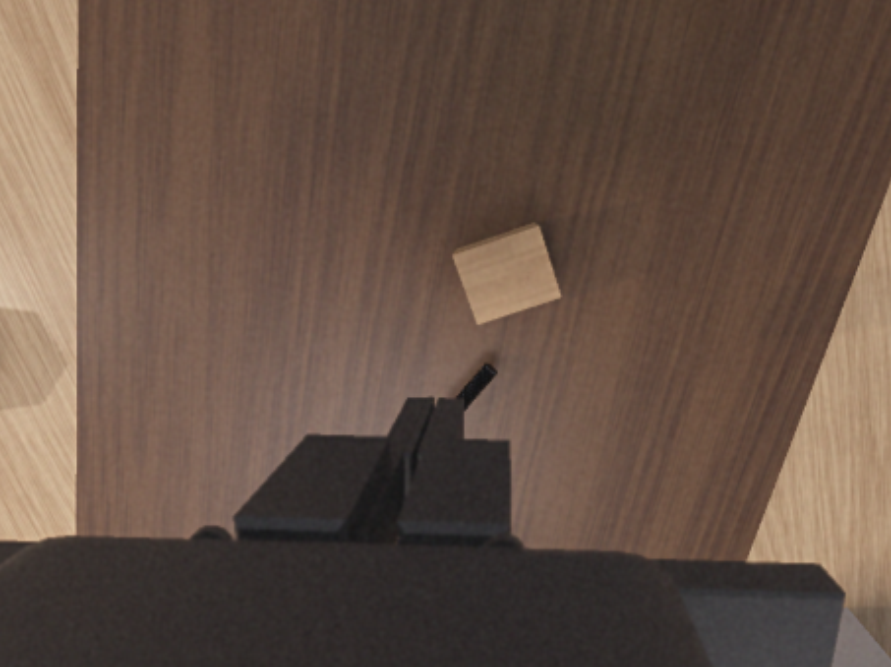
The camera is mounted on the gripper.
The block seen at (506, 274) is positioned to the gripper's right.
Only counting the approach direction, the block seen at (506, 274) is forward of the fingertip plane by 3.3 centimeters.
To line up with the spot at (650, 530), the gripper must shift right.
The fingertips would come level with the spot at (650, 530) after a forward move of 5.5 centimeters.
